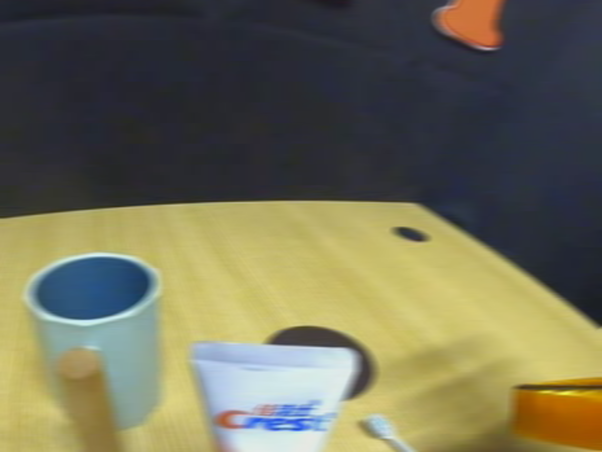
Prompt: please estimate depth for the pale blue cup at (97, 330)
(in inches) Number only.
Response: 6.9

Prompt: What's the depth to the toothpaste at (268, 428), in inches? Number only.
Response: 3.9

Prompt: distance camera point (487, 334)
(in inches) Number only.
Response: 16.4

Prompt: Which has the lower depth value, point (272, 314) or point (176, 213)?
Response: point (272, 314)

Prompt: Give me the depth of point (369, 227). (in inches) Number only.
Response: 25.2

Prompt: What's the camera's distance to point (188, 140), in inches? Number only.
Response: 21.1

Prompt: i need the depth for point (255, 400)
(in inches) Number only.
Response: 4.0

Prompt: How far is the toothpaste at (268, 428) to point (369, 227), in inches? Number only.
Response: 21.9

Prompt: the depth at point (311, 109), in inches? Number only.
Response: 22.9

